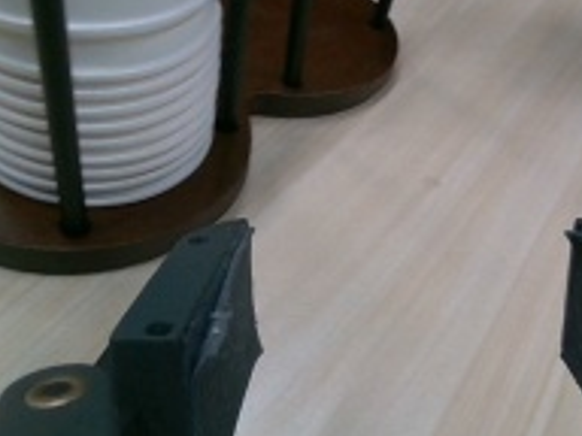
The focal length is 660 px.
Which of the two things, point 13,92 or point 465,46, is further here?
point 465,46

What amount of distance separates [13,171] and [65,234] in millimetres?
22

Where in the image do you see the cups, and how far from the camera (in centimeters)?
[86,46], 15.8 centimeters

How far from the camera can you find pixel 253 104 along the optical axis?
9.67 inches

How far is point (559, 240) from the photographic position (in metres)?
0.226

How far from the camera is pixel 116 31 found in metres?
0.157

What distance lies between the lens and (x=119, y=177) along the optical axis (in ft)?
0.611

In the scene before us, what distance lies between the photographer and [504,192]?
0.786 feet

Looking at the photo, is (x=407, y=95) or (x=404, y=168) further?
(x=407, y=95)

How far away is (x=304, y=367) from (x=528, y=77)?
0.194 metres

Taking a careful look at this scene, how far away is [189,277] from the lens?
0.279 feet

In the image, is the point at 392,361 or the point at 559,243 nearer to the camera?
the point at 392,361

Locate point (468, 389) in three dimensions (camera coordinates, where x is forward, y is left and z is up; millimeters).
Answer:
(178, -49, -48)

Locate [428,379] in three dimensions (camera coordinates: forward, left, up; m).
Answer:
(0.179, -0.038, -0.045)

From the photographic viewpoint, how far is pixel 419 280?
204mm

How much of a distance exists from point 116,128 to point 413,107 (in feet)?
0.449

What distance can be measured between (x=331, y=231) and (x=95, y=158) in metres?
0.076

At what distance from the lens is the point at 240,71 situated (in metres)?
0.212
